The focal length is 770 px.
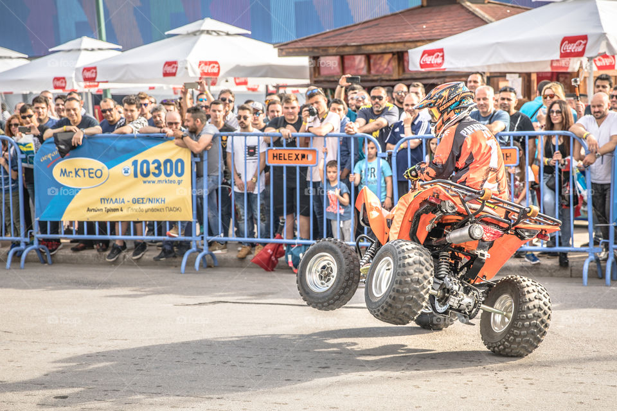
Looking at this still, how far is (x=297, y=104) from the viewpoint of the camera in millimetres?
10469

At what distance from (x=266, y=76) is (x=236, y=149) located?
15.0 ft

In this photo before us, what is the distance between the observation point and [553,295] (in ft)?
26.7

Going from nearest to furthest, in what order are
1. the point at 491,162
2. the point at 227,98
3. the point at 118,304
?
the point at 491,162 → the point at 118,304 → the point at 227,98

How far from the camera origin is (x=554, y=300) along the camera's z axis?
7.87 metres

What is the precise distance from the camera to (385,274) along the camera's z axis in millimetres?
5676

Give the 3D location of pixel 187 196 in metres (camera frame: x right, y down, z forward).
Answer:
(-1.61, -0.12, 10.16)

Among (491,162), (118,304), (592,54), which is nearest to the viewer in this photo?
(491,162)

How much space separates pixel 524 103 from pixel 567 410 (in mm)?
9668

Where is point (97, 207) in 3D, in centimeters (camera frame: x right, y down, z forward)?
(-288, 3, 1046)

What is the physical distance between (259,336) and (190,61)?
831cm

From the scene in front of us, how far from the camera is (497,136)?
9234 millimetres

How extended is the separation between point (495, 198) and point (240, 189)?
16.6ft

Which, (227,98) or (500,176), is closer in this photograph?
(500,176)

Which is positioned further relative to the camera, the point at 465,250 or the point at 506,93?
the point at 506,93

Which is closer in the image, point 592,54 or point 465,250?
point 465,250

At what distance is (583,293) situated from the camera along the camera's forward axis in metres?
8.24

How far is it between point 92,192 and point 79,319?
11.7ft

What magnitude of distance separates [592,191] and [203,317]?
4986 millimetres

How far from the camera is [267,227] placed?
1014cm

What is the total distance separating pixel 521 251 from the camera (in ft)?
31.0

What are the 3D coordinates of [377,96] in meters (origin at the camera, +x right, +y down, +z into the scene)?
(0.92, -1.46, 10.25)

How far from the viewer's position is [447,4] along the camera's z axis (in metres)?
16.8
